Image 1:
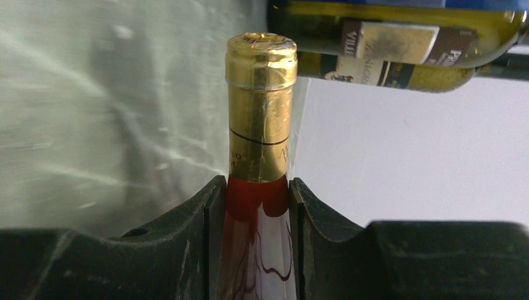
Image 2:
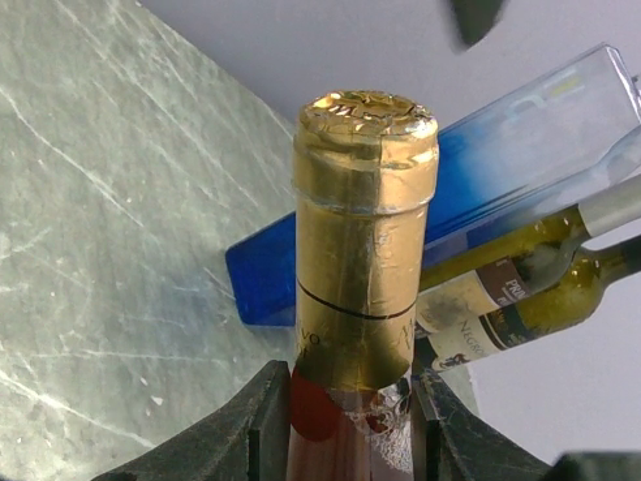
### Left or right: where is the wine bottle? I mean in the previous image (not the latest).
right

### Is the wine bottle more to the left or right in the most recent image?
right

